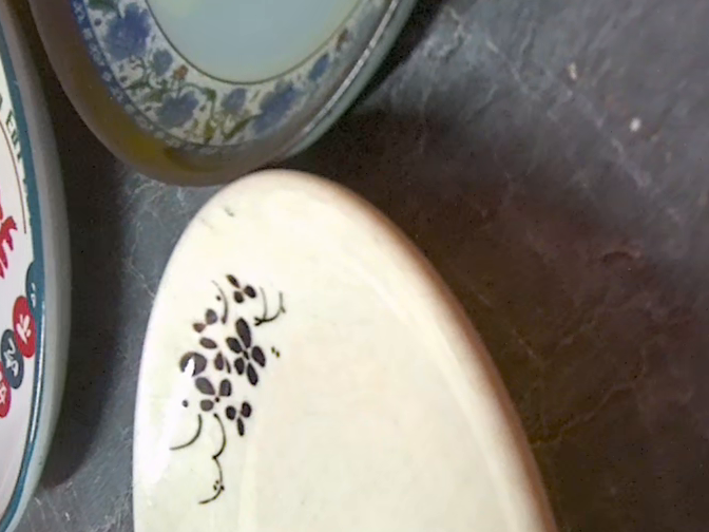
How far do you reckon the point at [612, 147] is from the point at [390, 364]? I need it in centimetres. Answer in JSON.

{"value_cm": 5.2}

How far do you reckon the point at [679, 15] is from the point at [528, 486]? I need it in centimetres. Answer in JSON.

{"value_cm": 6.7}

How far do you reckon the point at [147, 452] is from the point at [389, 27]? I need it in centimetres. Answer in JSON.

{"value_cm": 12.1}

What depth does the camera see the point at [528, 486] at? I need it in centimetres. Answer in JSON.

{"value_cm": 8.3}

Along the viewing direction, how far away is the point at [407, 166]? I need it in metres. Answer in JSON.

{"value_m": 0.142}

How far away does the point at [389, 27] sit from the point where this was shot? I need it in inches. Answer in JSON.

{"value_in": 5.0}

